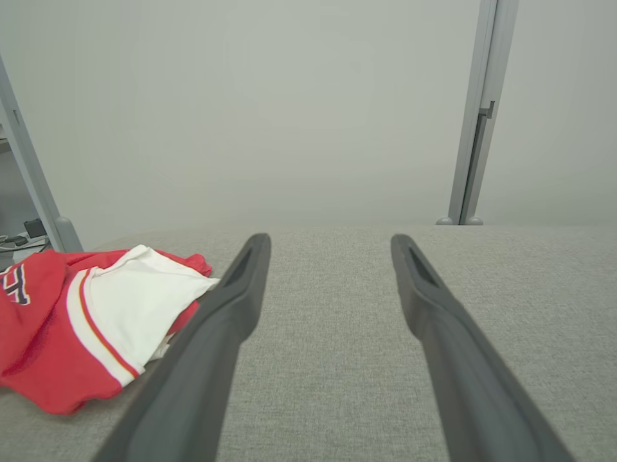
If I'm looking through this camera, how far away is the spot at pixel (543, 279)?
11.4 in
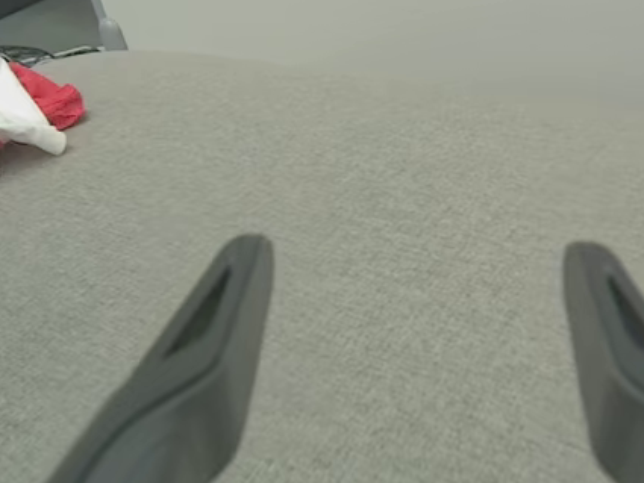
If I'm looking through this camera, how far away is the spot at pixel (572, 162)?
12.4 in
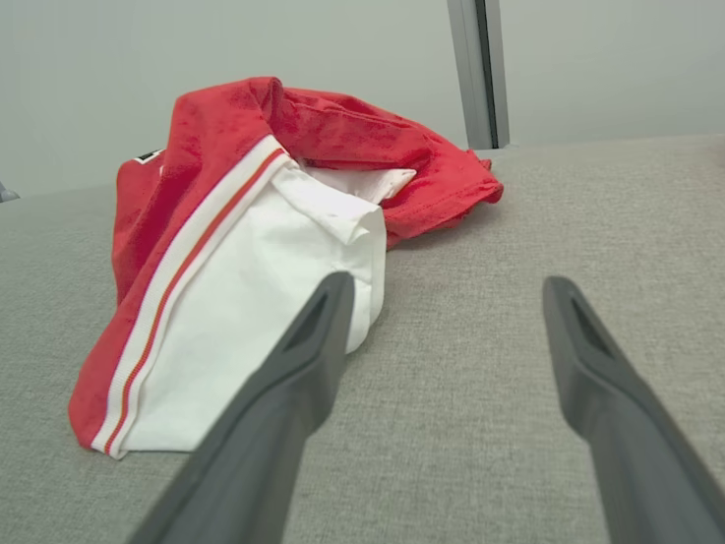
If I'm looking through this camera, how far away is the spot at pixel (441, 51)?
24.7 in
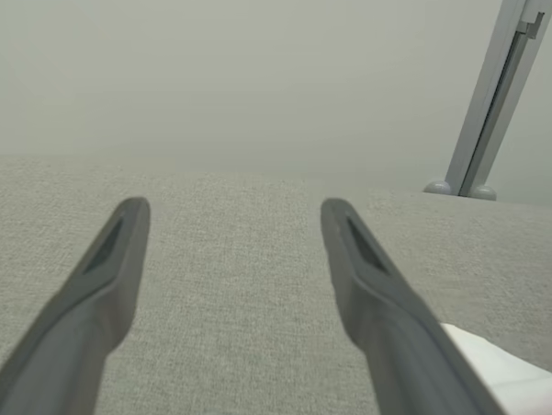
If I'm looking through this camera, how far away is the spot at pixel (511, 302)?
11.3 in
